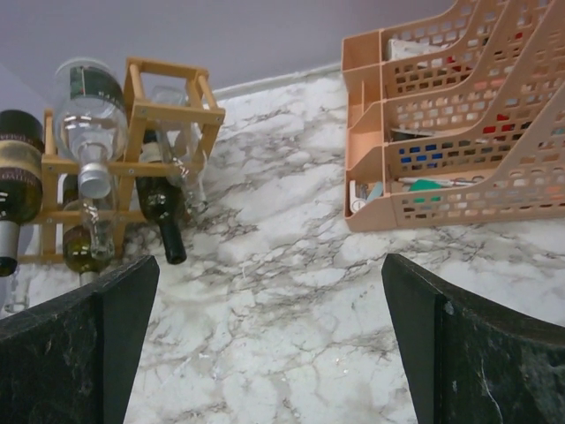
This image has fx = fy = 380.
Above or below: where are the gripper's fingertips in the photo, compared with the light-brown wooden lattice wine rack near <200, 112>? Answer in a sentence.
In the photo, the gripper's fingertips are below the light-brown wooden lattice wine rack near <200, 112>.

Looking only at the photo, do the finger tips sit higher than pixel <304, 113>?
No.

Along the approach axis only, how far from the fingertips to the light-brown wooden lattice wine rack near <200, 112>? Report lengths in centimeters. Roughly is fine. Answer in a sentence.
For the fingertips to be even with the light-brown wooden lattice wine rack near <200, 112>, the arm must advance 37 centimeters.

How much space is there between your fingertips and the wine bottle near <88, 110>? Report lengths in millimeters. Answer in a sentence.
The wine bottle near <88, 110> sits 440 millimeters from the gripper's fingertips.

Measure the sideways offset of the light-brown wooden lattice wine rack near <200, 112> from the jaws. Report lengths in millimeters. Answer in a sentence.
The lateral offset of the light-brown wooden lattice wine rack near <200, 112> from the gripper fingertips is 111 millimeters left.

